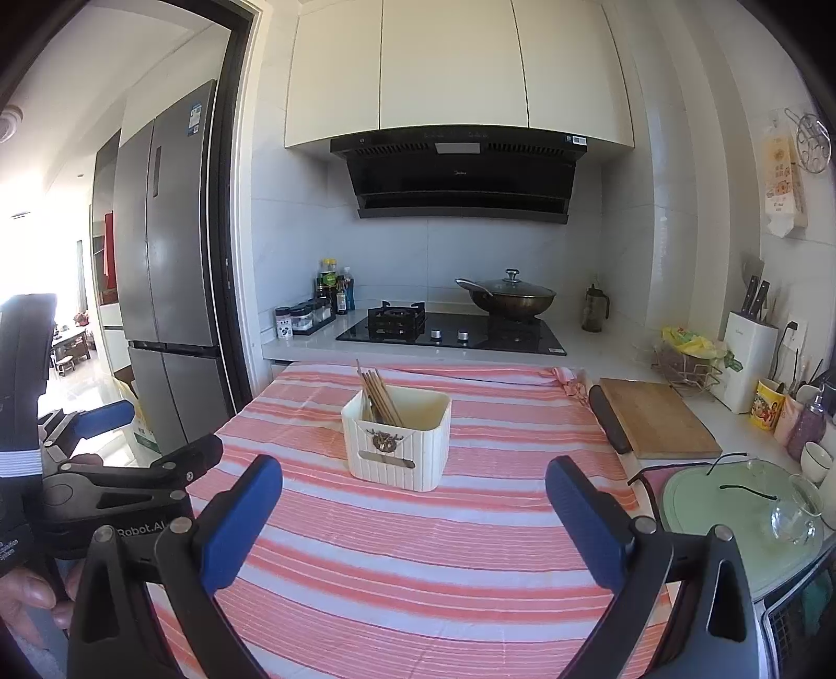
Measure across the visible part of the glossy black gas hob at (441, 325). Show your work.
True span ≈ 70.3 cm
Edges: (363, 320), (552, 333)
Span in pixels = sqrt((552 - 363)^2 + (333 - 320)^2) = 189 px
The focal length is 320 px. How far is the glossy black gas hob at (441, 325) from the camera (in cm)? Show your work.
Distance from the camera = focal length * true span / span in pixels = 320 * 70.3 / 189 = 119.0 cm
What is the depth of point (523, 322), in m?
1.059
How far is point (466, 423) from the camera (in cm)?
67.5
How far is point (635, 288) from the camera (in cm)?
86.8
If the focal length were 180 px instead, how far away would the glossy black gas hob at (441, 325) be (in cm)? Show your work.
Distance from the camera = focal length * true span / span in pixels = 180 * 70.3 / 189 = 67.0 cm
